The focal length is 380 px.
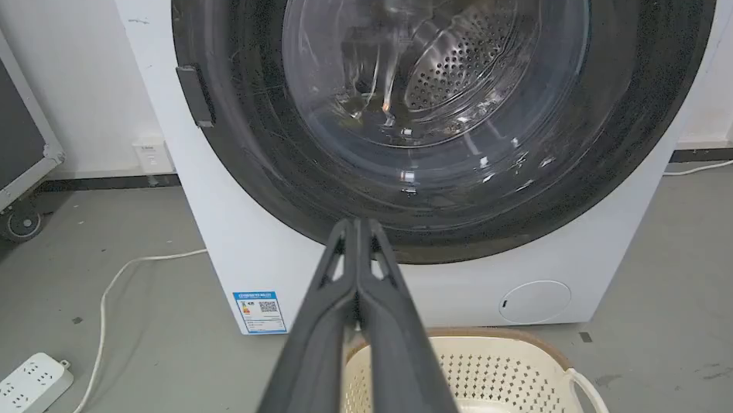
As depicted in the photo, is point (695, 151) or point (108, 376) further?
point (695, 151)

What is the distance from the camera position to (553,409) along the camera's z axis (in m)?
0.473

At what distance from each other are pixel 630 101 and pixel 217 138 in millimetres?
417

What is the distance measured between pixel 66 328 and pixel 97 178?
0.548 m

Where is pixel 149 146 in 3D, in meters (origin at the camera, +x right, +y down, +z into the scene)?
(-0.593, -0.162, 1.020)

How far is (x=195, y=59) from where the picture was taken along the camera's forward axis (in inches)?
13.83

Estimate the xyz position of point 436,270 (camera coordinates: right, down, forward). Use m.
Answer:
(0.102, 0.095, 0.556)

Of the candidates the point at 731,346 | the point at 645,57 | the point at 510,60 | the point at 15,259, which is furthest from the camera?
the point at 15,259

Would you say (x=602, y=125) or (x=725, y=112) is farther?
(x=725, y=112)

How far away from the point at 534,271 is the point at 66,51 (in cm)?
114.8

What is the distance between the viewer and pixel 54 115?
3.282 ft

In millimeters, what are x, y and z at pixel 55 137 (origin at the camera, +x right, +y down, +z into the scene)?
(-844, -187, 997)

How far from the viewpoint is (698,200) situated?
3.020ft

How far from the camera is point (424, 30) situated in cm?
40.2

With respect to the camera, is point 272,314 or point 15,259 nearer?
point 272,314

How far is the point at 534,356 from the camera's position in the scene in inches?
19.25

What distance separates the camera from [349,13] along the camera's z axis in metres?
0.384

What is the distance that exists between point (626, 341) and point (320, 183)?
0.599m

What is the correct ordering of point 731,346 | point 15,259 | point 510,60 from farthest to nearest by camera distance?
point 15,259 > point 731,346 > point 510,60

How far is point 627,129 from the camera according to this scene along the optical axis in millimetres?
376

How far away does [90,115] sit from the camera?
3.284ft

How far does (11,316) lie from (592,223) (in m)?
1.115

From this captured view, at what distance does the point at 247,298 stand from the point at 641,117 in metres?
0.566
